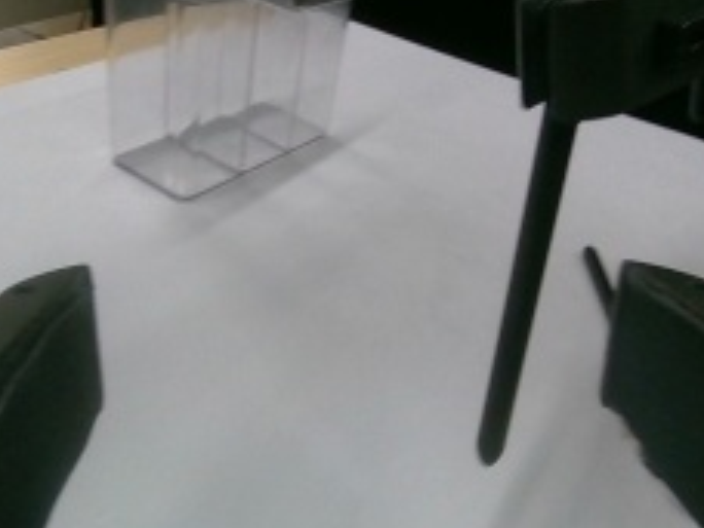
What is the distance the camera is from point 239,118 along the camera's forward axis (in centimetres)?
33.2

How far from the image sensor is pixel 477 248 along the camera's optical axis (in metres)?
0.344

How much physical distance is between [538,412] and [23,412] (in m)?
0.219

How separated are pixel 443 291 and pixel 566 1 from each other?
19.3 centimetres

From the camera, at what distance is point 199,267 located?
291 millimetres

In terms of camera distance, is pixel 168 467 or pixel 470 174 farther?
pixel 470 174

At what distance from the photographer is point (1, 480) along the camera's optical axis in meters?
0.069

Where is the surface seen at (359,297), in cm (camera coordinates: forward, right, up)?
(29.5, 0.3, -1.5)

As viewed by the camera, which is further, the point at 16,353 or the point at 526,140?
the point at 526,140

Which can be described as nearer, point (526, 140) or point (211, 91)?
point (211, 91)

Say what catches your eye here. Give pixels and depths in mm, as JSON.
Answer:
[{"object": "container", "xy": [230, 66], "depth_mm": 307}]

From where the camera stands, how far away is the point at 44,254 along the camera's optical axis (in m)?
0.277

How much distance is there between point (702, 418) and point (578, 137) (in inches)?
17.04

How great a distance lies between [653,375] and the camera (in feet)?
0.269

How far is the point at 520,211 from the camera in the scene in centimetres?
38.1

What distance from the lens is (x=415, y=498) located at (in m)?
0.218

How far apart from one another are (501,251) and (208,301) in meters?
0.153

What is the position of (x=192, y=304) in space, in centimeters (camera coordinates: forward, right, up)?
(27.0, -6.6, -1.6)
